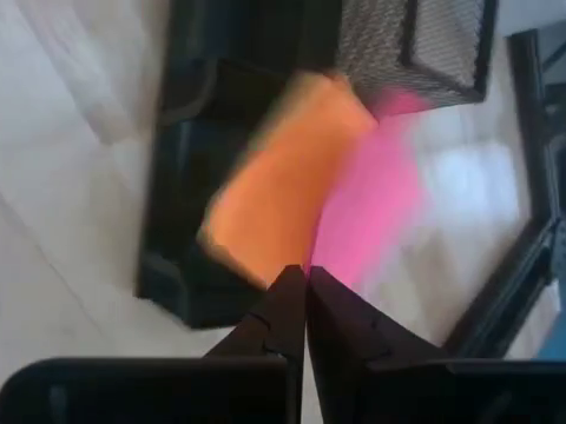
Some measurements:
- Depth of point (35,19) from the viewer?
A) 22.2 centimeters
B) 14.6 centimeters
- B
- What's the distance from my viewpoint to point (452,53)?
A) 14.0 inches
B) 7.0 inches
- B
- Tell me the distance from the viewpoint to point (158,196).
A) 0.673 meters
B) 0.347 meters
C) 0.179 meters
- C
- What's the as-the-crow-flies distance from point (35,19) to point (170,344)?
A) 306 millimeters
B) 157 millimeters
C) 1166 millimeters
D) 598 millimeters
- B
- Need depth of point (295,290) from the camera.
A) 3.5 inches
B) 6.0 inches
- A
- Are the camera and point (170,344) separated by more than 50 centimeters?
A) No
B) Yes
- A
